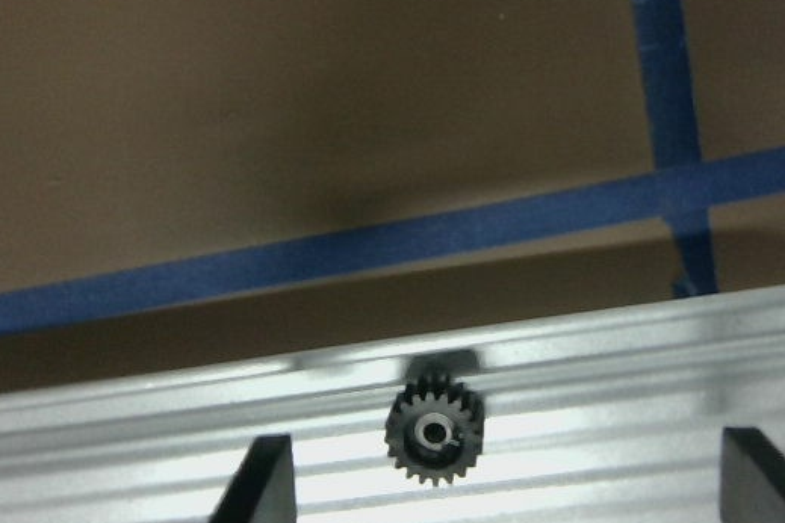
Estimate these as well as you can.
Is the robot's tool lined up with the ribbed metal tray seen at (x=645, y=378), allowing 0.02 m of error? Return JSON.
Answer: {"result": false}
